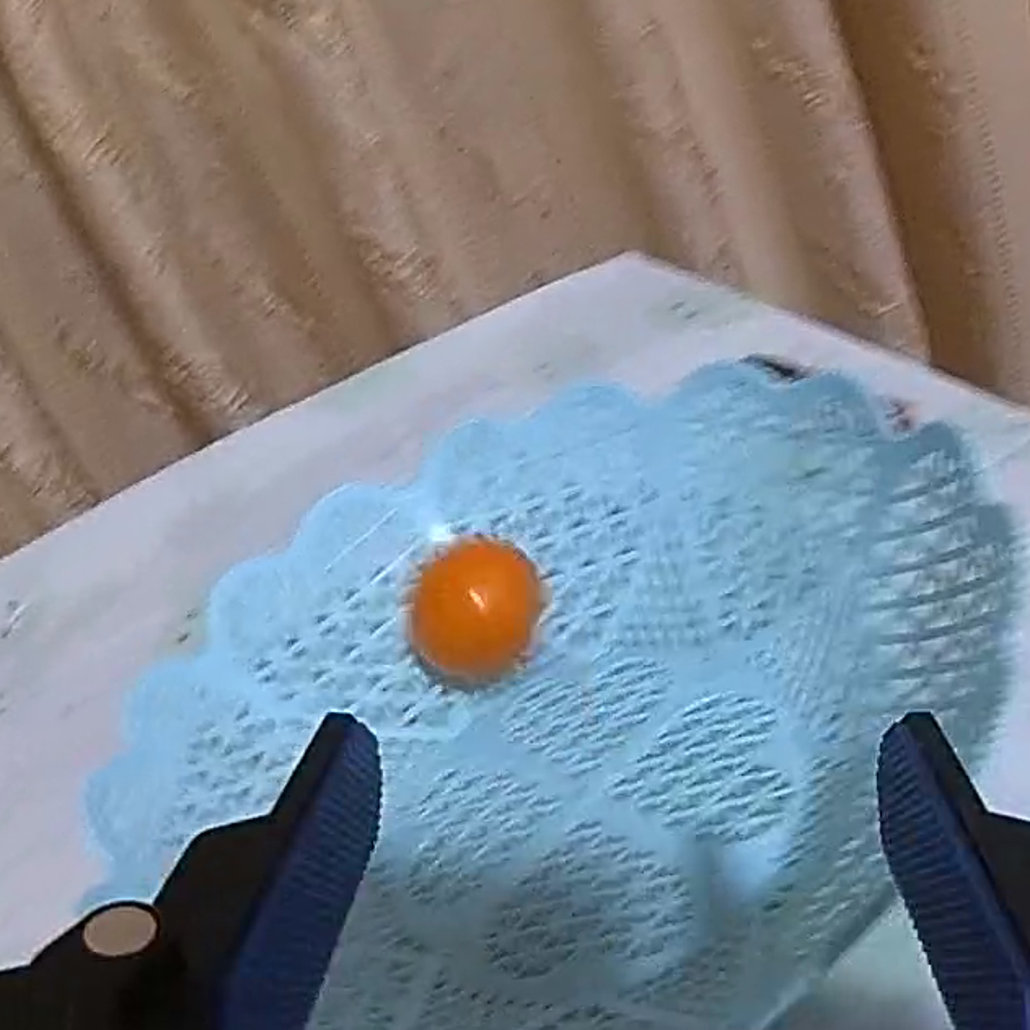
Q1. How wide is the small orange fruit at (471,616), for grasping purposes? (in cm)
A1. 3.5 centimetres

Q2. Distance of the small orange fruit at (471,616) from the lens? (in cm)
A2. 26.1 centimetres

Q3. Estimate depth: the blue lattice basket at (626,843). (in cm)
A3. 21.6 centimetres

